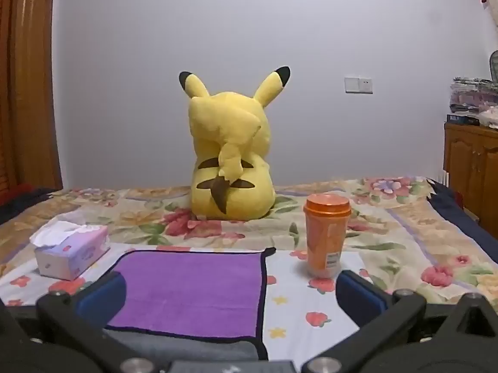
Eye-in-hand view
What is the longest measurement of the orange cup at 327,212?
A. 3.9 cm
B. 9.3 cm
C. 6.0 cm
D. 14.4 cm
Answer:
D.
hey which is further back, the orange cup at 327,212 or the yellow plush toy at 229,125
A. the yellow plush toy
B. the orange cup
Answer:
A.
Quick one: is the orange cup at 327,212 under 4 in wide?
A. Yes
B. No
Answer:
A.
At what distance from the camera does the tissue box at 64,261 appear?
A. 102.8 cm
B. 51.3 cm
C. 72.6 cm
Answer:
B.
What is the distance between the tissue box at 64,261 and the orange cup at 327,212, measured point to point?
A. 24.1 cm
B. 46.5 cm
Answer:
B.
